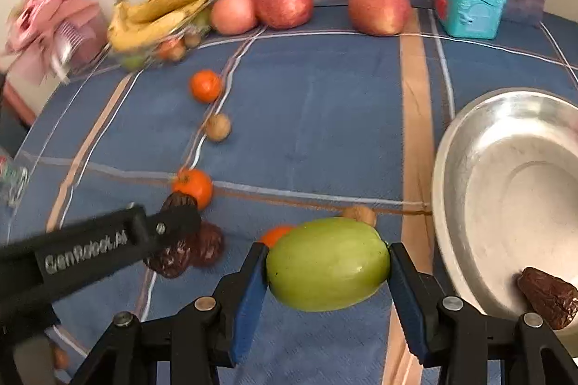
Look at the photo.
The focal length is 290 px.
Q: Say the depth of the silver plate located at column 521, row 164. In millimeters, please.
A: 205 mm
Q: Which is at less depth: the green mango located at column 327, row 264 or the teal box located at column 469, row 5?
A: The green mango
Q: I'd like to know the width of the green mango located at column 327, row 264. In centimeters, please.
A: 4.8 cm
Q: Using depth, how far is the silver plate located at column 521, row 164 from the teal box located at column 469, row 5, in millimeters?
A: 194 mm
